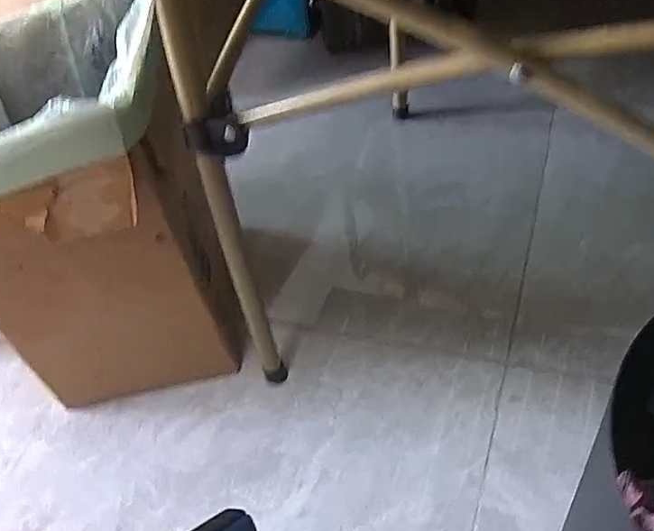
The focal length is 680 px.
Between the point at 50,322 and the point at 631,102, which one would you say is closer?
the point at 50,322

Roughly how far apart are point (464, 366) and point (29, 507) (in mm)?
473

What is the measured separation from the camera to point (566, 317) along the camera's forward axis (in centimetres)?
66.6

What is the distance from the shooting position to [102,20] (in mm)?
590

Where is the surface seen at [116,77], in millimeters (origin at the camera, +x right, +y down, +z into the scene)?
(-148, -129, 437)

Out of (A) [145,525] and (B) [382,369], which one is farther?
(B) [382,369]

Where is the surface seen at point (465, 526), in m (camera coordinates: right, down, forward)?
(0.114, 0.225, 0.542)

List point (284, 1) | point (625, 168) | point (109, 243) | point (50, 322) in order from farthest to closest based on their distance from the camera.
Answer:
point (284, 1), point (625, 168), point (50, 322), point (109, 243)

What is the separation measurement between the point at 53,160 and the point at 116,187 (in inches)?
2.00

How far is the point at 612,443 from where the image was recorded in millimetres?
288

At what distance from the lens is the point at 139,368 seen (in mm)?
647

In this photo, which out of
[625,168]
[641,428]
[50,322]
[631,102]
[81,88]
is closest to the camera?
[641,428]

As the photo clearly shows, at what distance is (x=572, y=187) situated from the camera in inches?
31.04

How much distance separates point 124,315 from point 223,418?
0.485 ft

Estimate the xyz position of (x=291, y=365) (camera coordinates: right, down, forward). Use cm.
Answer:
(-3.7, 10.0, 67.9)

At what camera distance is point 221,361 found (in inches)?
26.11

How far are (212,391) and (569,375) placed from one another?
1.177 feet

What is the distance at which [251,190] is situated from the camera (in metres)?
0.861

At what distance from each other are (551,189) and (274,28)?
1.861 ft

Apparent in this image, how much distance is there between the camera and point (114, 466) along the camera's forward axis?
0.634 metres

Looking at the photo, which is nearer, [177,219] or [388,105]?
[177,219]

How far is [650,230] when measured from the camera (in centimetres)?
72.8

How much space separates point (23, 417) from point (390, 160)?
54.3 centimetres
